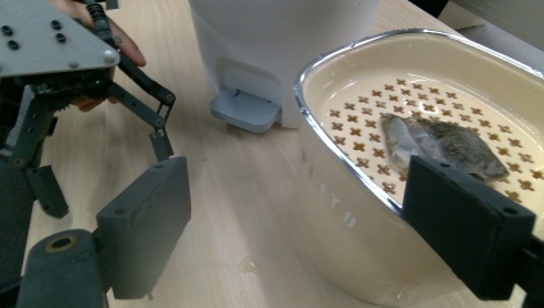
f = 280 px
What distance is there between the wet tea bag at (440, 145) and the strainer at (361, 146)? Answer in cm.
Looks like 4 cm.
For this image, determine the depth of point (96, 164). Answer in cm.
Close to 27 cm.
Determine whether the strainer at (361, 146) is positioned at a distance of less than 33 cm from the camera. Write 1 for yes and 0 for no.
1
